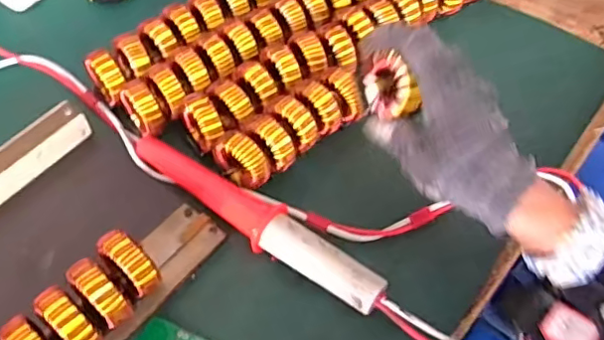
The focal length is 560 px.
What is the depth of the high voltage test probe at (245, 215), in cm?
45.9
